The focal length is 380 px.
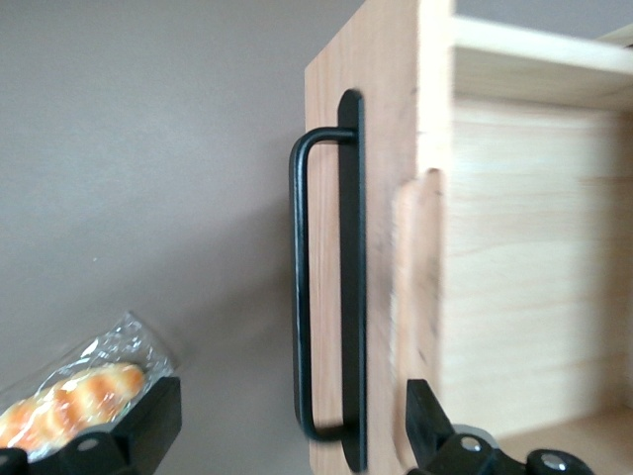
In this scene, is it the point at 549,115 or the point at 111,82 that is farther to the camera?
the point at 111,82

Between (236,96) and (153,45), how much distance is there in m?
0.090

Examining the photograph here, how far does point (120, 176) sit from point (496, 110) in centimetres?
33.7

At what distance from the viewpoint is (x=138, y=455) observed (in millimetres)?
114

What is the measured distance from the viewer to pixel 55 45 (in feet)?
1.141

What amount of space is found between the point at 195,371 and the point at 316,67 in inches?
13.19

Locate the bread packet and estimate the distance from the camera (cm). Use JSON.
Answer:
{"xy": [69, 391], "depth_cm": 36.7}

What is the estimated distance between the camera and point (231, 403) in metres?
0.433

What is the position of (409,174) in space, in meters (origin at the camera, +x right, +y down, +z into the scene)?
(0.034, -0.025, 0.142)

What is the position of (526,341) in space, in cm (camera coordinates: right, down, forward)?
(16.4, 7.8, 30.2)

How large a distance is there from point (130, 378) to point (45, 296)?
0.113 metres

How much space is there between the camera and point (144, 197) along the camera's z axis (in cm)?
38.5

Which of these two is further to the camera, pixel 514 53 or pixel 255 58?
pixel 255 58

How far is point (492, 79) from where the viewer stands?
0.208 meters

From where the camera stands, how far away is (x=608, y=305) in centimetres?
33.0

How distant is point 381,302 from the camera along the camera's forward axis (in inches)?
6.59

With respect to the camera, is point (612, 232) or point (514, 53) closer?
point (514, 53)

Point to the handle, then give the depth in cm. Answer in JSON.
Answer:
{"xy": [300, 297], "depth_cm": 18.5}

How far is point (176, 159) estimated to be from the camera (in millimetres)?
391
